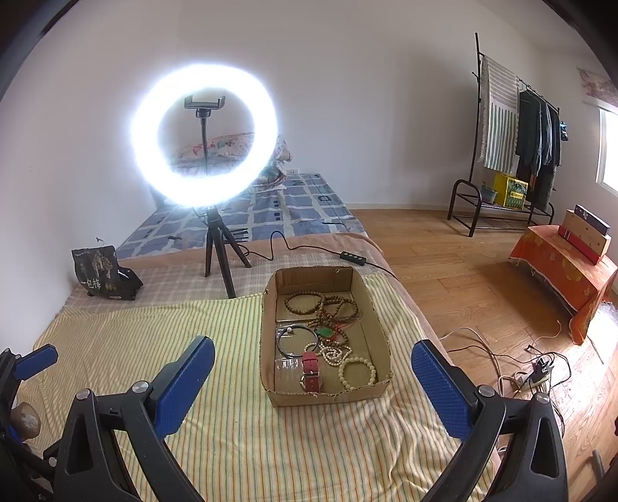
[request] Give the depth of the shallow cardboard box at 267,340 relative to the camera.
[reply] about 35.1 centimeters
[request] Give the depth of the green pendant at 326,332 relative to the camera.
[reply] about 40.0 centimeters
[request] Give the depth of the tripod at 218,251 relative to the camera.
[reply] about 47.3 centimeters
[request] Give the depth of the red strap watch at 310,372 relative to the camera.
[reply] about 28.1 centimeters
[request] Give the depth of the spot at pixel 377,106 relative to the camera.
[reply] about 140.6 centimeters
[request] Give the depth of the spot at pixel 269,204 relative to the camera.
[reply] about 104.9 centimeters
